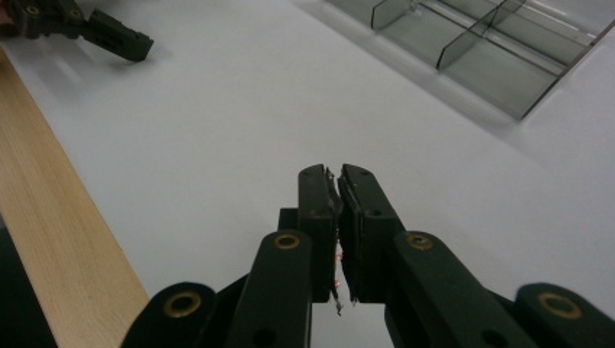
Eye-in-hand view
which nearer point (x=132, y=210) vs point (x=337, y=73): Point (x=132, y=210)
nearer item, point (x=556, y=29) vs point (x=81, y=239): Point (x=81, y=239)
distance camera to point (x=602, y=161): 18.2 cm
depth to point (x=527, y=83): 21.0 cm
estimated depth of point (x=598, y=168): 18.0 cm
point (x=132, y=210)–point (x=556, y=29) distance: 31.8 cm
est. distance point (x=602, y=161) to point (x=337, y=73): 16.9 cm
